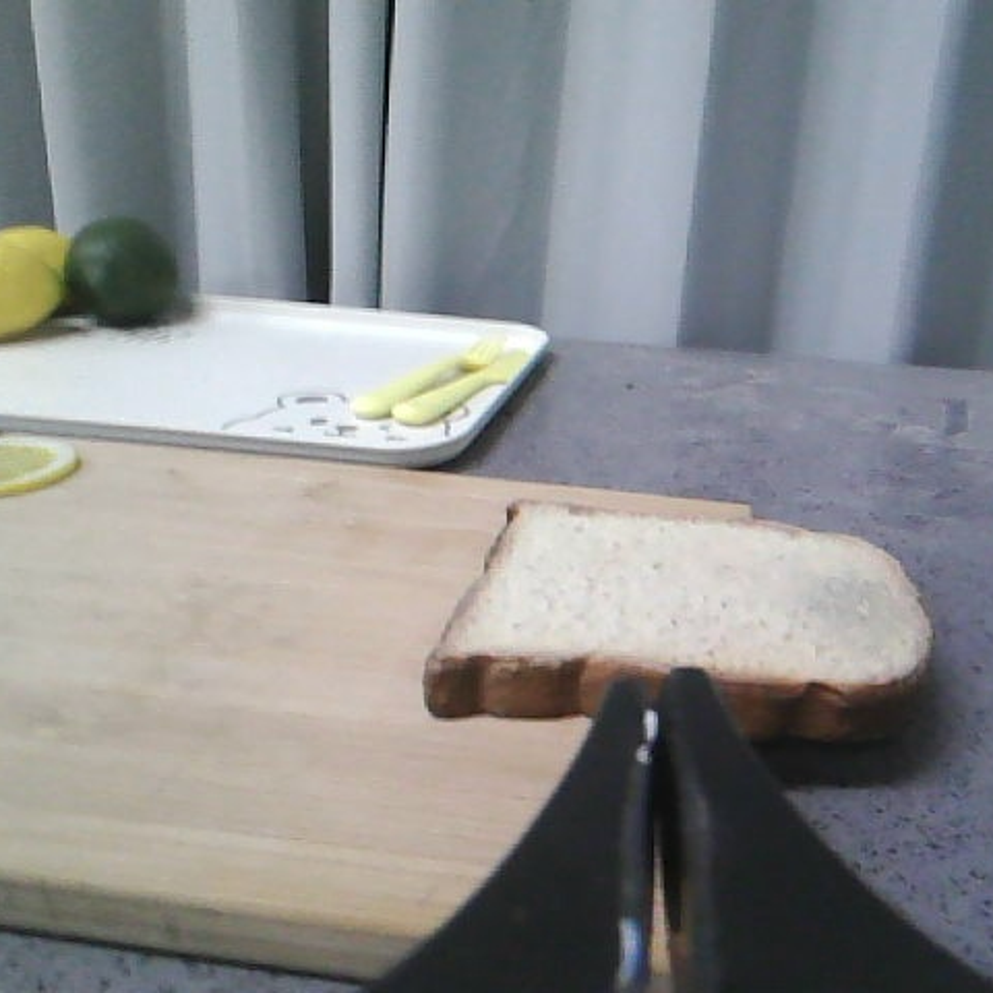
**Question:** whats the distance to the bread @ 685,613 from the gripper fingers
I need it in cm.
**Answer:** Distance is 18.6 cm.

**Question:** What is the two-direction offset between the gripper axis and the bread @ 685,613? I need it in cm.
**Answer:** It's 0.7 cm to the right and 7.4 cm down.

